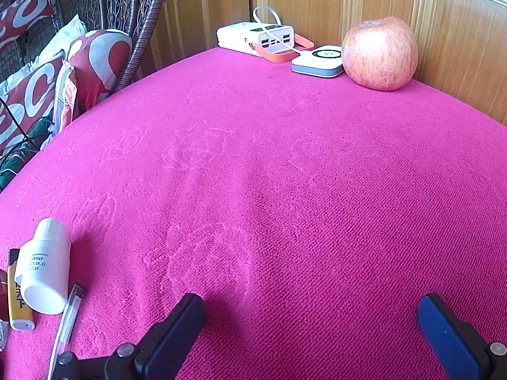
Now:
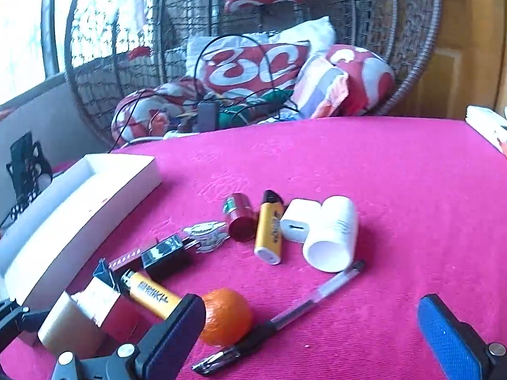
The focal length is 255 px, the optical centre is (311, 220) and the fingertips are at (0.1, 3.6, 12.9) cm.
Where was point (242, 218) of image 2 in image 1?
out of view
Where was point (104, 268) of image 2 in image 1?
out of view
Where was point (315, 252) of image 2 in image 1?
[33, 302]
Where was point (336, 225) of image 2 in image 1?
[31, 262]
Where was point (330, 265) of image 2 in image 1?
[53, 306]
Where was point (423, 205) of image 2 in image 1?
[144, 166]
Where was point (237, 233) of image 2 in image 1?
[5, 314]
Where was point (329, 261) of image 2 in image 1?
[49, 303]
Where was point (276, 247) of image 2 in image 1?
[25, 311]
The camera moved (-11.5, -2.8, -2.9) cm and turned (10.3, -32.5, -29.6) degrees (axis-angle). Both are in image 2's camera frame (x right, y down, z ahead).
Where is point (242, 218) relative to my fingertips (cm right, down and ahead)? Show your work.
Match in image 1: out of view, so can't triangulate
Depth ~ 21.3 cm
Right of the camera ~ -5.9 cm
Down from the camera ~ -0.1 cm
From the fingertips = (right, down, depth) - fingertips = (-5.9, -0.1, 21.3) - (0.1, 3.6, 12.9) = (-6.0, -3.7, 8.4) cm
Would closing now pinch that exact spot? no
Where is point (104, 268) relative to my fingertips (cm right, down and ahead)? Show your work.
Match in image 1: out of view, so can't triangulate
Depth ~ 16.8 cm
Right of the camera ~ -18.3 cm
Down from the camera ~ 4.3 cm
From the fingertips = (right, down, depth) - fingertips = (-18.3, 4.3, 16.8) - (0.1, 3.6, 12.9) = (-18.4, 0.7, 3.9) cm
Would closing now pinch that exact spot? no
